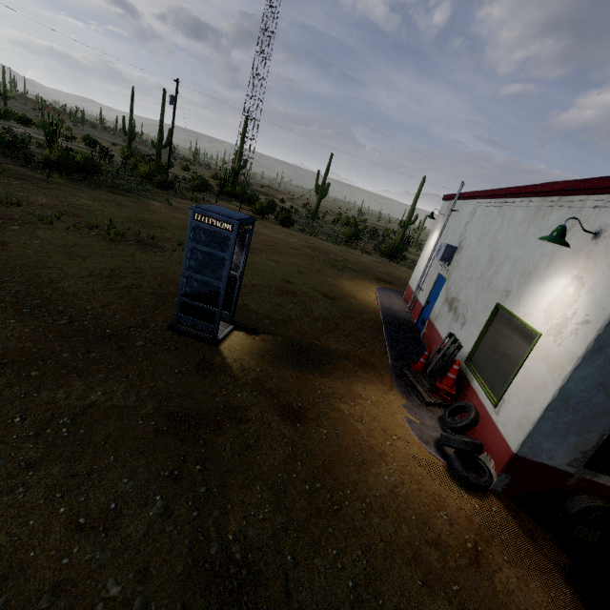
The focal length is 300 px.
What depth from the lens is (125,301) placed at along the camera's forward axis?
7.20 metres

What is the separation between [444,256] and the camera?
10.1 m

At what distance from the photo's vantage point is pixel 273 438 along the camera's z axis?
4.70 metres

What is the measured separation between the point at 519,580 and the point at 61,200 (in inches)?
739

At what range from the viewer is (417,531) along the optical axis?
3959 mm

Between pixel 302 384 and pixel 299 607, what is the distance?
356 centimetres

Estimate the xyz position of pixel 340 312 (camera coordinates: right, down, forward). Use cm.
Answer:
(128, 26, 1089)

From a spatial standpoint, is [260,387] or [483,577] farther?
[260,387]

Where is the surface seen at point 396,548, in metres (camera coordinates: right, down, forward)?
(1.11, 2.94, 3.68)

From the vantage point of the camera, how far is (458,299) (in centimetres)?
869

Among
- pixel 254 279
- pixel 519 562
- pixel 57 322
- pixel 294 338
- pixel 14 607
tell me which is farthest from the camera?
pixel 254 279

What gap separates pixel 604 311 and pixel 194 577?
18.8ft

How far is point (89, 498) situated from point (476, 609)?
14.3 feet

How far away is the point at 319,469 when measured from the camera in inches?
175

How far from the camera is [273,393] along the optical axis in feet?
18.7

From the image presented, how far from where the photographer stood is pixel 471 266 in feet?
28.2

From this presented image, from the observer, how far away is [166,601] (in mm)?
2689

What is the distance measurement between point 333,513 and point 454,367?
172 inches

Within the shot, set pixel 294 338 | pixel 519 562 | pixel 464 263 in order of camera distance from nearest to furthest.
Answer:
pixel 519 562, pixel 294 338, pixel 464 263

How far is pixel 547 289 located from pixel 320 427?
15.0 ft

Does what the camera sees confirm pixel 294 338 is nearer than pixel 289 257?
Yes

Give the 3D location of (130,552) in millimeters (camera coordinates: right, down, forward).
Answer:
(-1676, 2369, 2922)

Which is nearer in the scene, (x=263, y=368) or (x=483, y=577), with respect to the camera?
(x=483, y=577)
